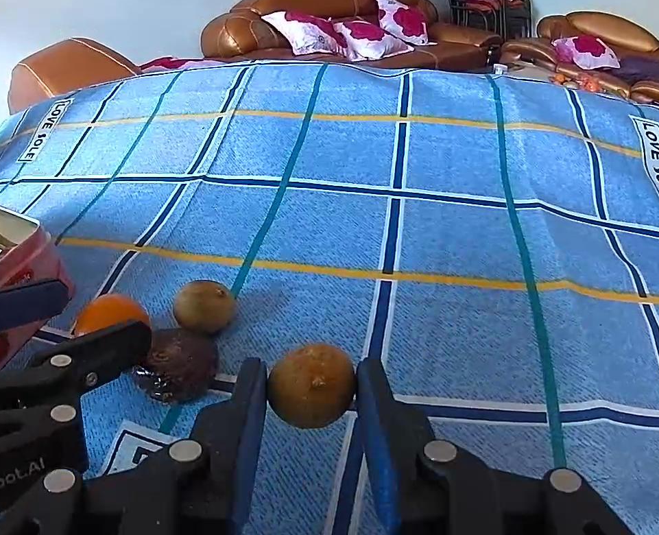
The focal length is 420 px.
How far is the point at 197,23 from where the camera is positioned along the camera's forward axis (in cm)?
216.3

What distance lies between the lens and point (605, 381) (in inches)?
6.07

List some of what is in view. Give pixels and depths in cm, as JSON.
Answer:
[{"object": "brown fruit", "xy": [311, 384], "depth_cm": 11.2}]

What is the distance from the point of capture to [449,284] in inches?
8.29

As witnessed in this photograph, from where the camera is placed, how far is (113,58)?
1.013 metres

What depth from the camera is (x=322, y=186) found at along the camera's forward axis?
28.0 cm

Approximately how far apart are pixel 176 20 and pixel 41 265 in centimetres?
248.5

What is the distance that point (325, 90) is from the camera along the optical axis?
337 mm

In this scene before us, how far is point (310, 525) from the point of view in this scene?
4.84 inches

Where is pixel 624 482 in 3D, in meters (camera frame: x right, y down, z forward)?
(0.112, 0.081, 0.114)

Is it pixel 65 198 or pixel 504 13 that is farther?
pixel 504 13

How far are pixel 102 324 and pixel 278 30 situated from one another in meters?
2.337

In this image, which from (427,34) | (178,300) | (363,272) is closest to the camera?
(178,300)

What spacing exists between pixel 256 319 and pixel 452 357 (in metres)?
0.094

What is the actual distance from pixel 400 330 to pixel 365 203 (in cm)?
10.5

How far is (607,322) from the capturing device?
18.1cm

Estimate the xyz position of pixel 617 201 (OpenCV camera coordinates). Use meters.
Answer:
(0.215, -0.047, 0.257)
